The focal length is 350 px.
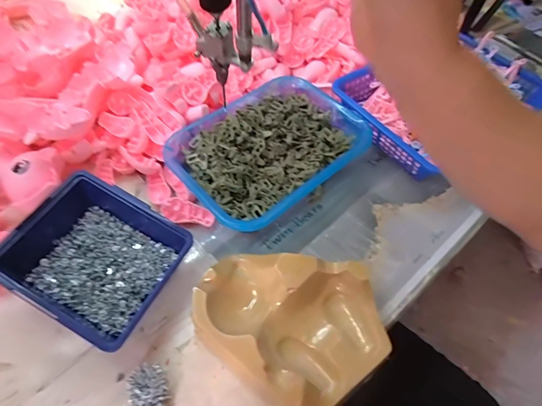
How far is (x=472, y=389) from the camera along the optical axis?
1.700 feet

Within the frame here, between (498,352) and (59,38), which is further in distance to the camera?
(498,352)

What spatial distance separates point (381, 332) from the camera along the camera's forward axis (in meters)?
0.365

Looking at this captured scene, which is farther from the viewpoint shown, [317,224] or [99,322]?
[317,224]

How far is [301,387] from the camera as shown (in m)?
0.319

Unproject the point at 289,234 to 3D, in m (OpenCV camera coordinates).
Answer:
(0.023, 0.041, 0.460)

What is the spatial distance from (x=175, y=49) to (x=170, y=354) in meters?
0.414

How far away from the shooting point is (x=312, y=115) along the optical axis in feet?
1.664

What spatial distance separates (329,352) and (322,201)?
20.1cm

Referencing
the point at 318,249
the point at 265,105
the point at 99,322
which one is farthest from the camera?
the point at 265,105

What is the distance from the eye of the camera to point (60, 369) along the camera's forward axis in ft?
1.163

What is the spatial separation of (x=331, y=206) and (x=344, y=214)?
0.021 m

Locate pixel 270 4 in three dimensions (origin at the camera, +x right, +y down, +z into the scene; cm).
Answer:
(-0.2, -31.4, 55.3)

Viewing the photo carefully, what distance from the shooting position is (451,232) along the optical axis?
47.2cm

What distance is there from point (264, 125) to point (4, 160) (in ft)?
1.129

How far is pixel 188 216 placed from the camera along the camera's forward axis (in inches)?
17.79

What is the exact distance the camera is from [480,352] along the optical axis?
42.48 inches

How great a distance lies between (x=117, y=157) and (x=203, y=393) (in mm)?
327

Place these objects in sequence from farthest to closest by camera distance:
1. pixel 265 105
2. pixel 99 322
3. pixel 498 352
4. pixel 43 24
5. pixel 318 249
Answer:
pixel 498 352 → pixel 43 24 → pixel 265 105 → pixel 318 249 → pixel 99 322

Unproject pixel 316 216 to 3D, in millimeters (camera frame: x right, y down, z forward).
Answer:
(60, 18, 477)

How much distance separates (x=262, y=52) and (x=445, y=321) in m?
1.000

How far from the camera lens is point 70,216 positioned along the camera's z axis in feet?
1.330

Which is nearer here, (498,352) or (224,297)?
(224,297)
